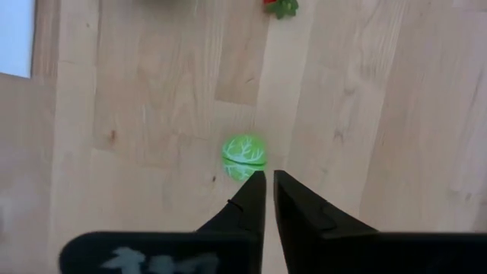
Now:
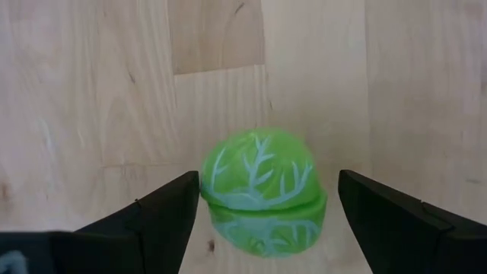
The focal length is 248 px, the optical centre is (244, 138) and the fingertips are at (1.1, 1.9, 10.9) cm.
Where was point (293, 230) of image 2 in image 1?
[253, 171]
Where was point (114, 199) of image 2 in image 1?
[172, 149]
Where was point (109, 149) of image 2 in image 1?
[174, 125]
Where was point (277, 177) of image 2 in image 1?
[251, 152]
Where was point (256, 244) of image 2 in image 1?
[239, 174]
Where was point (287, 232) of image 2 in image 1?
[250, 172]
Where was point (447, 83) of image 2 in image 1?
[323, 128]
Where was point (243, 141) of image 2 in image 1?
[242, 138]
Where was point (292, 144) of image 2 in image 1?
[259, 141]
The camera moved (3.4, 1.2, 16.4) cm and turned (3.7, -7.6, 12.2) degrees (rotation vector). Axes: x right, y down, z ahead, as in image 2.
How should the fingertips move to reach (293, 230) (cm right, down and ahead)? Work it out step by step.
Match in image 1: (253, 171)
Lens distortion: small
With the camera's turn undone = (253, 171) rotated by (-3.7, 7.6, -12.2) degrees = (295, 182)
Disparity in y = 182 - 230 = -48 px
Pixels from centre = 182 - 138 = 44 px
Depth = (focal length × move down - pixels from centre × move ahead) / disparity = (248 × 1.2 - 44 × 16.4) / (-48) = (297.6 - 721.6) / (-48) = -424 / (-48) = 8.8 cm
Right of the camera = (x - centre x) × depth / focal length = (293 - 244) × 8.8 / 248 = 1.7 cm
Down from the camera = (y - centre y) × depth / focal length = (230 - 138) × 8.8 / 248 = 3.3 cm
From the fingertips = (right, down, depth) - fingertips = (1.7, 3.3, 8.8) - (1.1, 1.9, 10.9) = (0.6, 1.4, -2.1) cm
Is that point where the fingertips would close? yes
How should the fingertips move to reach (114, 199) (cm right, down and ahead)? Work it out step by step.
Match in image 1: (172, 149)
Lens distortion: small
With the camera's turn undone = (172, 149) rotated by (-3.7, 7.6, -12.2) degrees = (211, 176)
Disparity in x = 211 - 114 = 97 px
Pixels from centre = 211 - 244 = -33 px
Depth = (focal length × move right - pixels from centre × move ahead) / disparity = (248 × 3.4 - (-33) × 16.4) / 97 = (843.2 - (-541.2)) / 97 = 1384.4 / 97 = 14.3 cm
Right of the camera ≈ -7.7 cm
Down from the camera ≈ 3.5 cm
From the fingertips = (right, down, depth) - fingertips = (-7.7, 3.5, 14.3) - (1.1, 1.9, 10.9) = (-8.8, 1.6, 3.4) cm
Is that point where the fingertips would close? no
